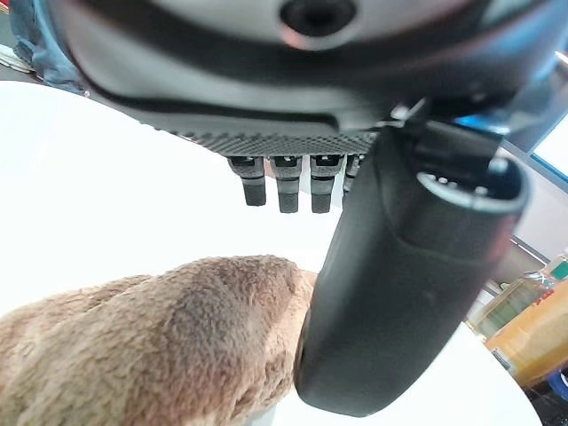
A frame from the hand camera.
Under 100 millimetres from the camera, the spot at (36, 367)?
yes
Which is further into the scene, the spot at (246, 355) or the spot at (420, 332)? Use a full sentence.
Depth comparison of the spot at (246, 355) and the spot at (420, 332): the farther is the spot at (246, 355).
Can you tell how far the spot at (19, 397) is from the camera? Roughly is fine. Use a full sentence.
The depth of the spot at (19, 397) is 62 millimetres.
If you stretched a string from the spot at (246, 355) straight to the spot at (19, 397), how long would it be? Roughly is fine. Use a full sentence.
Between the spot at (246, 355) and the spot at (19, 397), the distance is 60 millimetres.
Let me know the depth of the spot at (414, 359). Roughly is fine. Use a full sentence.
From the viewpoint of this photo, the spot at (414, 359) is 67 millimetres away.
